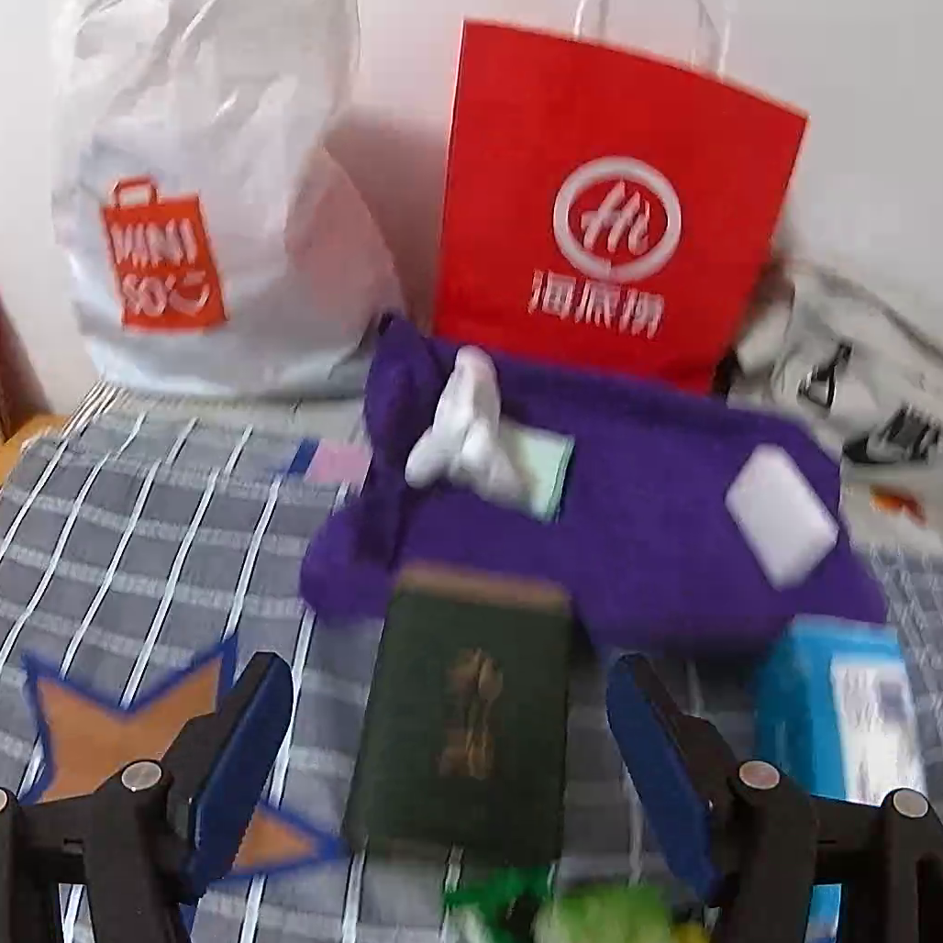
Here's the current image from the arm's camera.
How far should the jaws open to grab the dark green box?
~0.076 m
What distance is there between the purple towel at (643, 505) and the green cuff at (546, 471)?
~0.071 m
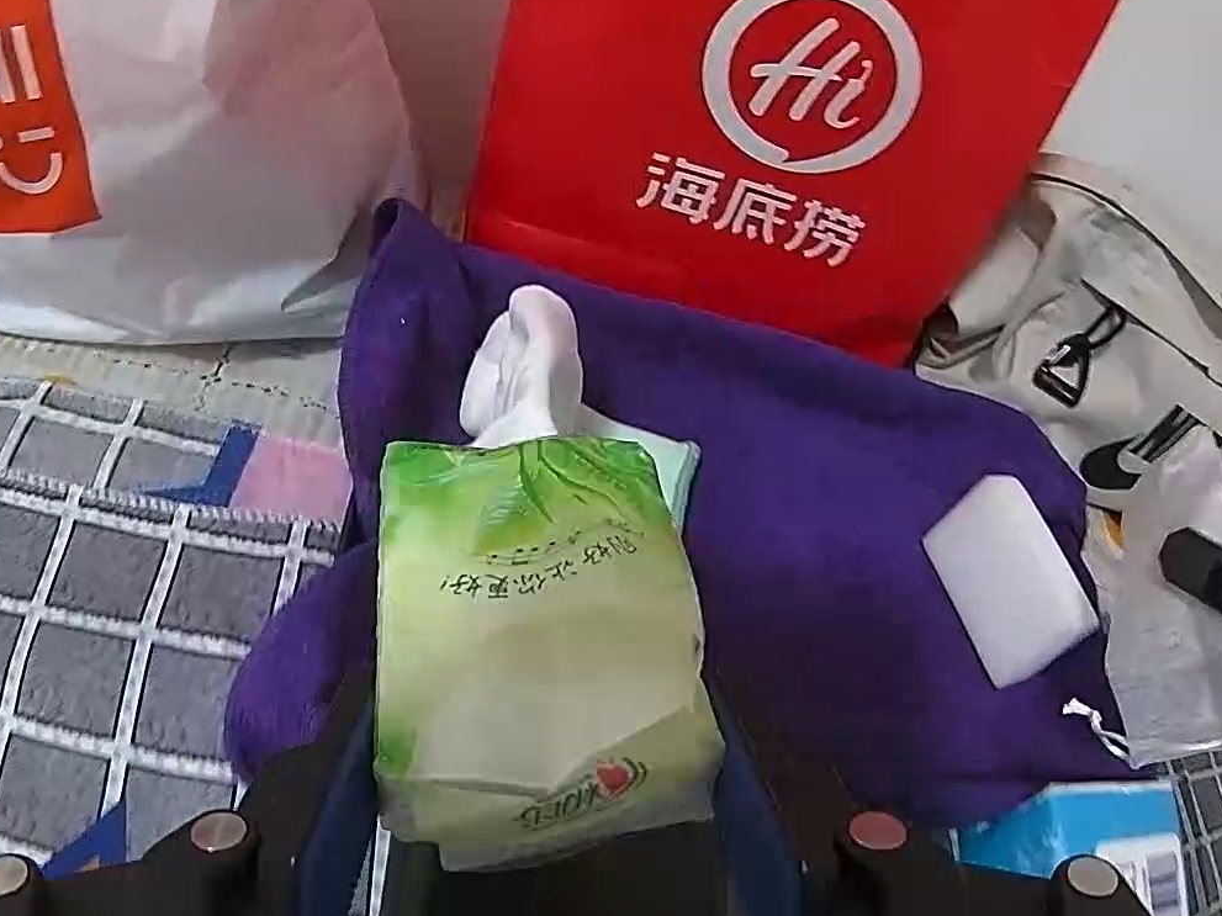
How far should the jaws open to grab the green tissue pack?
~0.049 m
What distance is there between the purple towel at (818, 490) and the red paper bag at (781, 46)?
~0.189 m
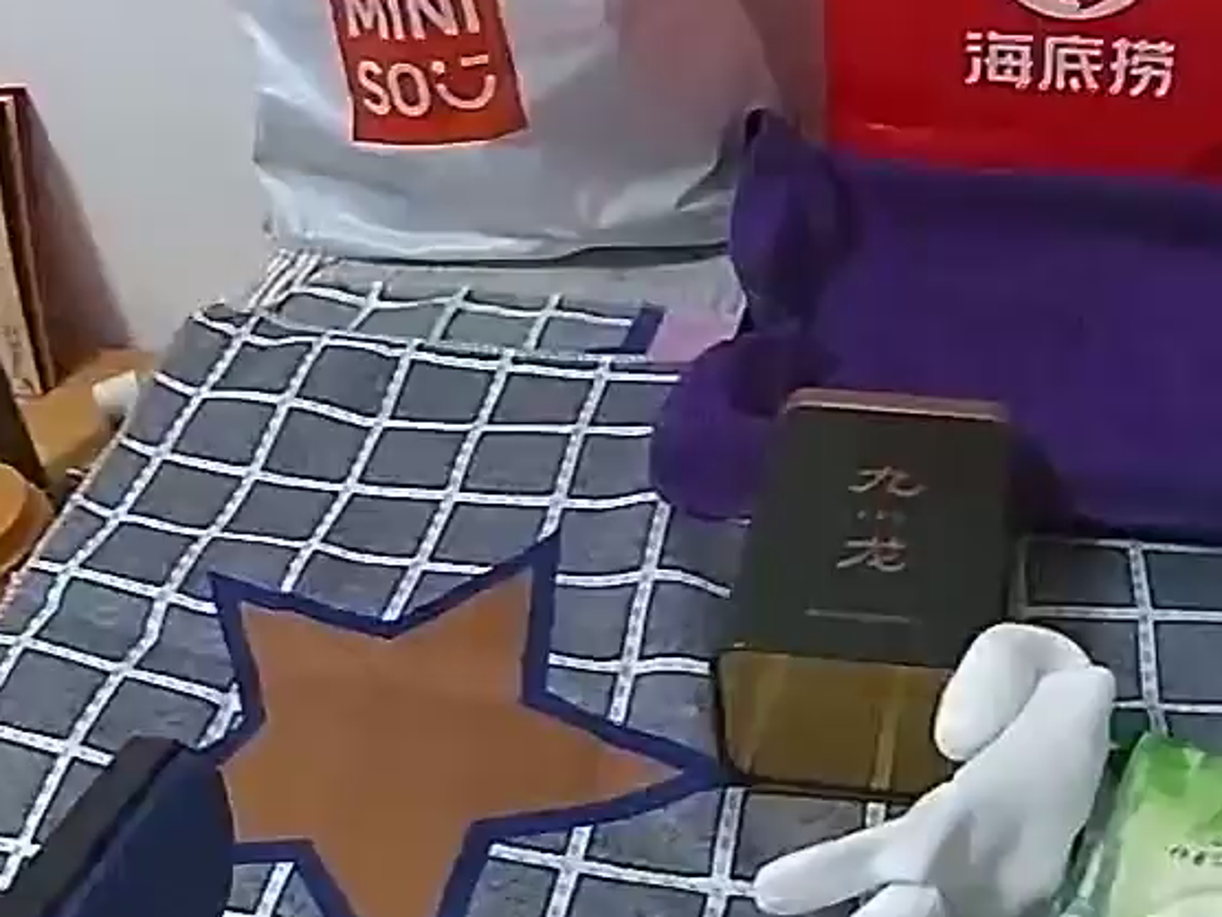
How far should the jaws open to grab the dark box?
~0.073 m
What distance is there between the white soft toy at (990, 788) and the folded purple cloth at (1154, 359)?
~0.285 m
